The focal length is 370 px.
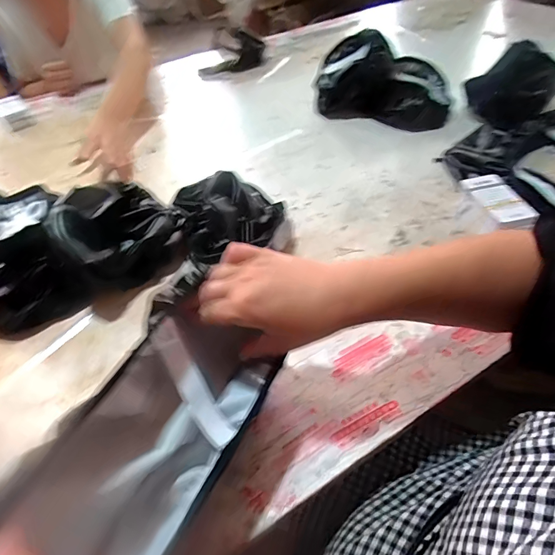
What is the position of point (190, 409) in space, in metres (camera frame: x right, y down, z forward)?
(-0.076, 0.116, 0.328)

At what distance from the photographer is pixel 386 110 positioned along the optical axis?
2.640 feet

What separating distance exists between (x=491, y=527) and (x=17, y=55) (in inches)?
57.75

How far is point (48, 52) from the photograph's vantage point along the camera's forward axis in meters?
1.064

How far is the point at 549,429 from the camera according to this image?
255 millimetres

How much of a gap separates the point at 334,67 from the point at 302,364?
2.466 feet

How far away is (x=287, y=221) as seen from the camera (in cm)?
56.6

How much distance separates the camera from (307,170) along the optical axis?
0.706m

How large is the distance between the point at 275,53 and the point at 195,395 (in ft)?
3.661

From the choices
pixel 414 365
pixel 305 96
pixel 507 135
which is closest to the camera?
pixel 414 365

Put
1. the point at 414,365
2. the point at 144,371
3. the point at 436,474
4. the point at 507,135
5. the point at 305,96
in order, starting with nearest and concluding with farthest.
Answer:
the point at 144,371
the point at 436,474
the point at 414,365
the point at 507,135
the point at 305,96

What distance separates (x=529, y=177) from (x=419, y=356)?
15.75 inches

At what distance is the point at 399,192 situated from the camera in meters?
0.651

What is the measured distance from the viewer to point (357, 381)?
0.423 meters

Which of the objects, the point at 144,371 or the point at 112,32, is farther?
the point at 112,32

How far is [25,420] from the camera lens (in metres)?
0.419

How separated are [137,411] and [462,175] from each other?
62.3cm

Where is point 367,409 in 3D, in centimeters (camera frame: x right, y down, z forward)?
(9.6, 14.1, 39.9)

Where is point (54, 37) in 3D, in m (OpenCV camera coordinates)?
(-0.611, -0.656, 1.026)

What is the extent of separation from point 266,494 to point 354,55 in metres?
0.858

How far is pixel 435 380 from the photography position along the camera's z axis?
416 millimetres

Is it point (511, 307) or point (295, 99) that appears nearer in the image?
point (511, 307)

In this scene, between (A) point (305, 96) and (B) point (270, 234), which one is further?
(A) point (305, 96)
